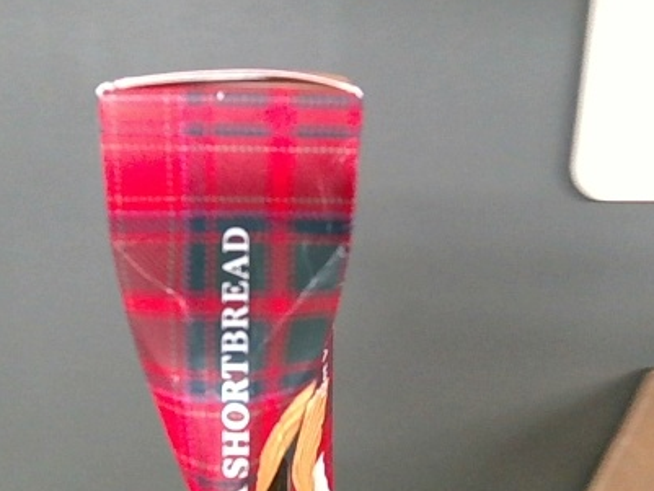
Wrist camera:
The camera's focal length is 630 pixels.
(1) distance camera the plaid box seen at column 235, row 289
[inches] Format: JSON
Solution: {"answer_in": 4.1}
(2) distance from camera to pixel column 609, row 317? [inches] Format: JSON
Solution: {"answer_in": 24.7}
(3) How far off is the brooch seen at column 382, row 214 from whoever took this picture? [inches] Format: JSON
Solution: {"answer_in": null}
